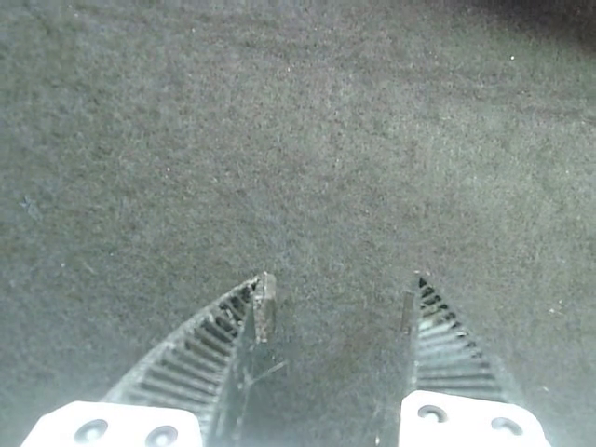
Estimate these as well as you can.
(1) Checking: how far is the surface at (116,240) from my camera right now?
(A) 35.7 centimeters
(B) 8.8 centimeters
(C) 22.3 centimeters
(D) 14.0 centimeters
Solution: (D) 14.0 centimeters
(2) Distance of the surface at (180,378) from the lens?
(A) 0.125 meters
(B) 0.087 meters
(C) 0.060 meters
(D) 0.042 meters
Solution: (B) 0.087 meters
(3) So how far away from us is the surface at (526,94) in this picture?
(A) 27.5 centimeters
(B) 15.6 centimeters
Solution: (B) 15.6 centimeters
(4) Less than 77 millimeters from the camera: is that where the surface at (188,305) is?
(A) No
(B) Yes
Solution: (A) No
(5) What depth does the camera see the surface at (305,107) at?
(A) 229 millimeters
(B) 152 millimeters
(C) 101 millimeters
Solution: (B) 152 millimeters
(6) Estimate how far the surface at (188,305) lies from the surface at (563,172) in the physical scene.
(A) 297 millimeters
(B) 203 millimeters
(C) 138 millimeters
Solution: (C) 138 millimeters
